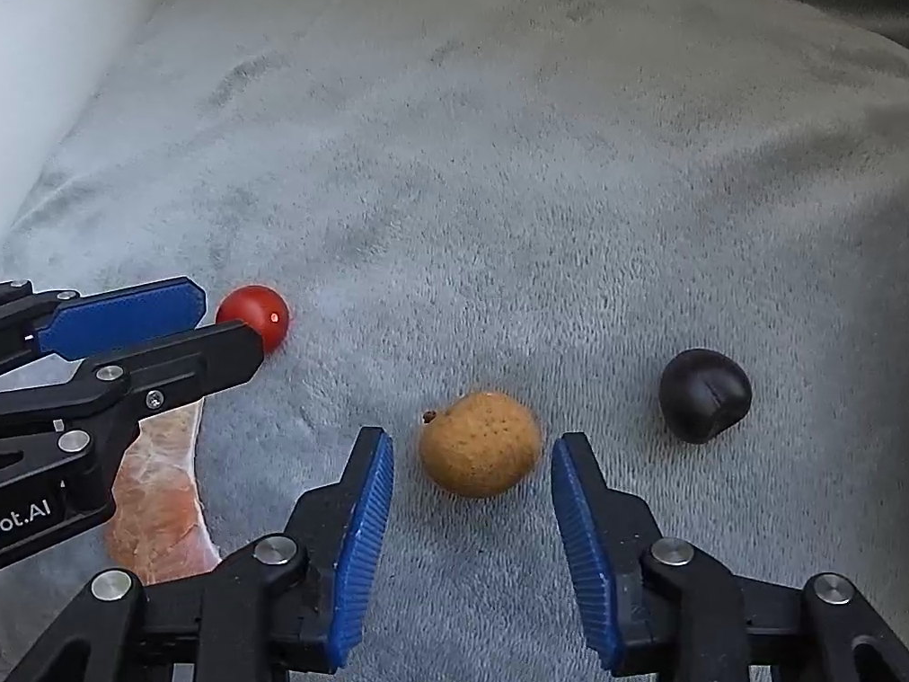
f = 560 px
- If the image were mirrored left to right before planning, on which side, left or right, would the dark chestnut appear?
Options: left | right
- left
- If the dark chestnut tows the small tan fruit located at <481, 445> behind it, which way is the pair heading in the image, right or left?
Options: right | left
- right
